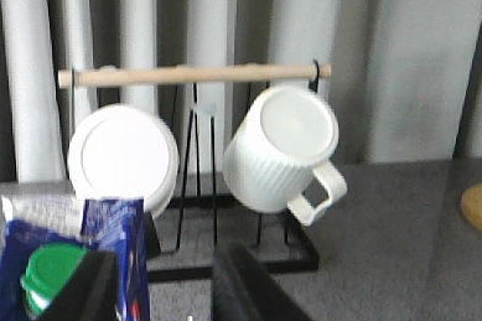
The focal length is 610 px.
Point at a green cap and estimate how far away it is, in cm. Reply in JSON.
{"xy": [55, 260], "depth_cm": 24.6}
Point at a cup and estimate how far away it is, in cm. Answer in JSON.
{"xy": [280, 149], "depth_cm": 49.3}
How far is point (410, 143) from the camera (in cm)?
79.0
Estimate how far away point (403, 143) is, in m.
0.790
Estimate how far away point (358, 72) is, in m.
0.775
